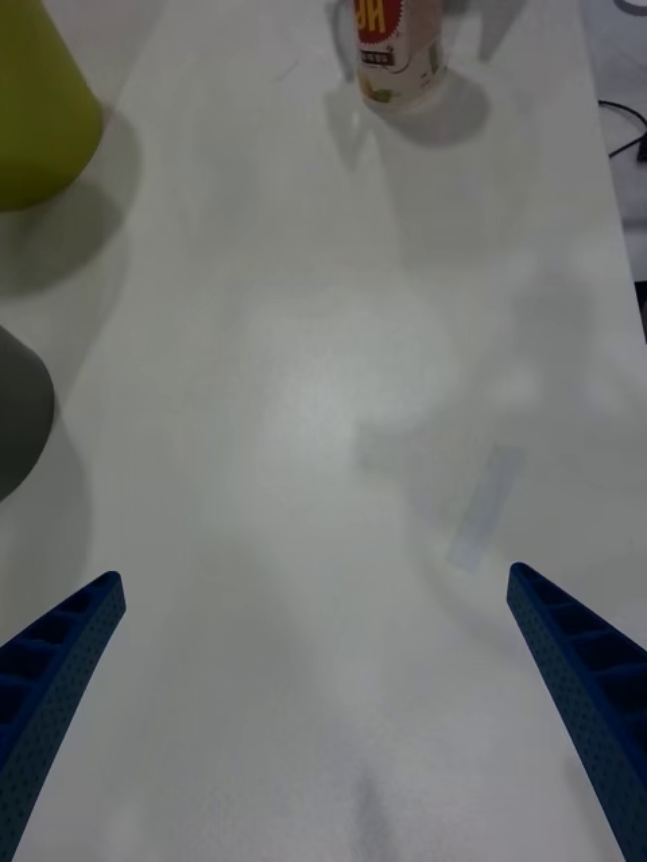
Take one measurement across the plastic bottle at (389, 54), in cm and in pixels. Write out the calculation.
Real span: about 6.5 cm
Edges: (357, 54), (441, 54)
Apparent span = 441 - 357 = 84 px
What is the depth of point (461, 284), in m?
0.38
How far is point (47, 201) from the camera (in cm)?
49.7
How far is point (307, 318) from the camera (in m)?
0.40
